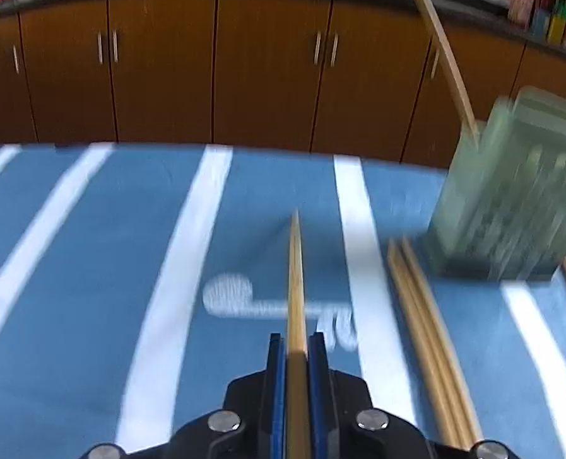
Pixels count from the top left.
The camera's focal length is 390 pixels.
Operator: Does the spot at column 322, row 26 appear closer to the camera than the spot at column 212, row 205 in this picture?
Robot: No
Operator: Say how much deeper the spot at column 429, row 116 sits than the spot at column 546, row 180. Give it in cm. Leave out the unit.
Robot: 115.1
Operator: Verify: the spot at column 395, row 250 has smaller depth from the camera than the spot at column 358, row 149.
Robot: Yes
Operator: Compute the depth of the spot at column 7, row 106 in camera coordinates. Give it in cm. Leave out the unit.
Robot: 119.5
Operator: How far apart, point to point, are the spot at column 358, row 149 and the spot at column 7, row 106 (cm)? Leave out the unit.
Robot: 141.1
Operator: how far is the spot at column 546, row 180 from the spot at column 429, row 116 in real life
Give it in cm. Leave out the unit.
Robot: 127.7
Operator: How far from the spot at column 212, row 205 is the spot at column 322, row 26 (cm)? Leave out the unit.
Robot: 106.9
